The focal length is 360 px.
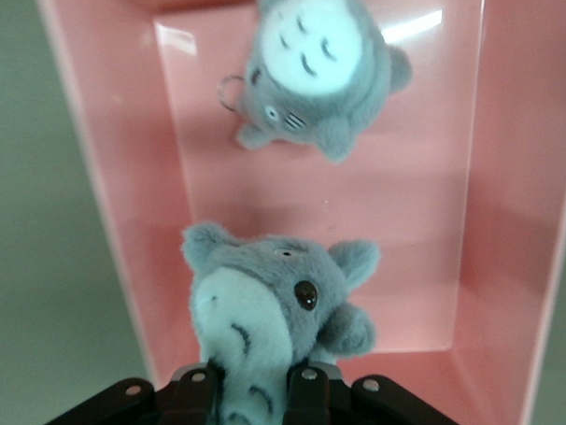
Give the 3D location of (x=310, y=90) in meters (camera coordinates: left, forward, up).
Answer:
(-0.014, 0.189, 0.064)

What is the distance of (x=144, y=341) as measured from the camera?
230mm

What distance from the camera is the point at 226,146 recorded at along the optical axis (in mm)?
277

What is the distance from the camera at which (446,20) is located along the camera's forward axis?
0.765 ft

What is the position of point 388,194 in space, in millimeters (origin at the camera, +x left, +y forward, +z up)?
(-81, 279, 14)

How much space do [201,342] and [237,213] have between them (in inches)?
6.78

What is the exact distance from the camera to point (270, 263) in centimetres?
13.7

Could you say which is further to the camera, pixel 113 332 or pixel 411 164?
pixel 113 332

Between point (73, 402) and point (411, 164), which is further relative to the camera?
point (73, 402)

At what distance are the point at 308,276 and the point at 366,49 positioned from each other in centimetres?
11.8

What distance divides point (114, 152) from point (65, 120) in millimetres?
114

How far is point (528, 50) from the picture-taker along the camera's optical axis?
0.19m

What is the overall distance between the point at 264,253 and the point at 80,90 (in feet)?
0.41

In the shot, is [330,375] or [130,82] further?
[130,82]

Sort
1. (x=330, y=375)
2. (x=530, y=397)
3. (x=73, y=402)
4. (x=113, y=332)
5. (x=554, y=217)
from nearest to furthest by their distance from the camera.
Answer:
(x=330, y=375)
(x=554, y=217)
(x=530, y=397)
(x=113, y=332)
(x=73, y=402)

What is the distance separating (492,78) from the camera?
0.23 metres

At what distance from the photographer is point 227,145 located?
0.908 feet

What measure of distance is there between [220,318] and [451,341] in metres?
0.27

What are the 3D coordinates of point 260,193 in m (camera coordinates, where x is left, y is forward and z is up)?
(0.018, 0.289, 0.015)

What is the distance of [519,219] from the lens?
0.699 ft

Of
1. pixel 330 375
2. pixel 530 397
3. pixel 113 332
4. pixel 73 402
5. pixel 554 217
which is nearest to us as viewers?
pixel 330 375

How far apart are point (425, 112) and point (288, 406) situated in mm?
225

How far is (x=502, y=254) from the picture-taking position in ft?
0.77
